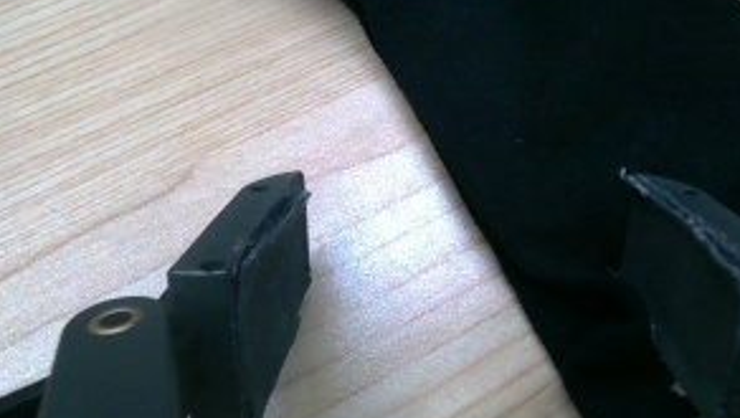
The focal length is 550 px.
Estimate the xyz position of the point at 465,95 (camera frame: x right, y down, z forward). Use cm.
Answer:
(1.9, -2.3, 11.0)

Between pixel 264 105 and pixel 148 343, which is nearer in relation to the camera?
pixel 148 343

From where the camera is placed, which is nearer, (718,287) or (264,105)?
(718,287)

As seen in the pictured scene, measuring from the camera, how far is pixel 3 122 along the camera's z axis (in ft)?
0.43

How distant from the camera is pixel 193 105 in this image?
0.13 meters

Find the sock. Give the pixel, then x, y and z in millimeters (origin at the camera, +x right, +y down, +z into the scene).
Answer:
[586, 69], at (45, -29, 111)

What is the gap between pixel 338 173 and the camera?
12.0cm

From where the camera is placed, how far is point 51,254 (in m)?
0.11

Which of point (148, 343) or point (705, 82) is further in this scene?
point (705, 82)

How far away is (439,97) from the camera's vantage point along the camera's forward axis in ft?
0.36

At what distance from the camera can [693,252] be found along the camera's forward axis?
73mm

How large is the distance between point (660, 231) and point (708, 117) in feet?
0.13

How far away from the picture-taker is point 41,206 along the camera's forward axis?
11.9cm

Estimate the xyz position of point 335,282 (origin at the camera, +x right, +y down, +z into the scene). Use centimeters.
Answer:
(-0.6, 1.4, 10.8)

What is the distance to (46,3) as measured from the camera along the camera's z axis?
148 mm

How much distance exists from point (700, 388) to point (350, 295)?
6.0 cm

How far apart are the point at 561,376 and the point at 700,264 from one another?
0.097ft

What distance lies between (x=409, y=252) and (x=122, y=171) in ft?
0.21
